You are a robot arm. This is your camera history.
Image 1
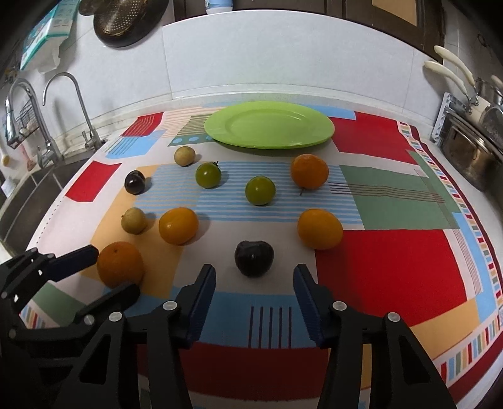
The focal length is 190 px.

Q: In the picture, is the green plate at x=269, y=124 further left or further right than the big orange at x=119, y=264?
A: right
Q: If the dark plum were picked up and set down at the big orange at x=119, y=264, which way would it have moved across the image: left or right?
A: left
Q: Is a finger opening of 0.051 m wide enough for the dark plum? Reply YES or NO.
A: YES
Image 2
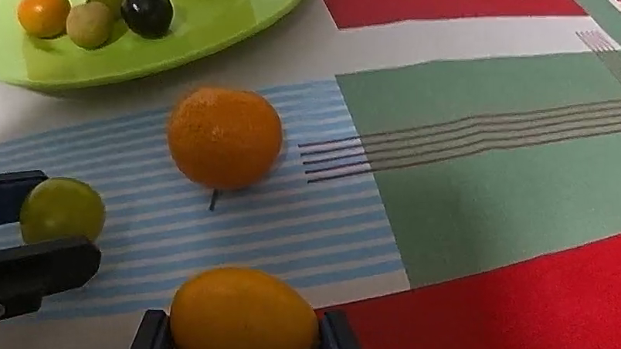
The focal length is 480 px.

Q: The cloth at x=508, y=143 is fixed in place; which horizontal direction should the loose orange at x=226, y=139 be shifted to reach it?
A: right
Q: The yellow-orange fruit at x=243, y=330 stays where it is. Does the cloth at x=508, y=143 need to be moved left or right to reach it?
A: left
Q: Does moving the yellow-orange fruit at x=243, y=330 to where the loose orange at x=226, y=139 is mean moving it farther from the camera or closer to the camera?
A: farther
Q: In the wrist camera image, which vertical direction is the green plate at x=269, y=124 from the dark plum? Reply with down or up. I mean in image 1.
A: up
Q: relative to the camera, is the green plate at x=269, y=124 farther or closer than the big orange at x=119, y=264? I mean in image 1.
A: farther
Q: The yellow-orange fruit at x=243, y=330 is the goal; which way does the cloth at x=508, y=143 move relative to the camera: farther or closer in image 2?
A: closer
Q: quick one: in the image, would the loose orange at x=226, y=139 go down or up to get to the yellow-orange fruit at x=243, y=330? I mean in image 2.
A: down
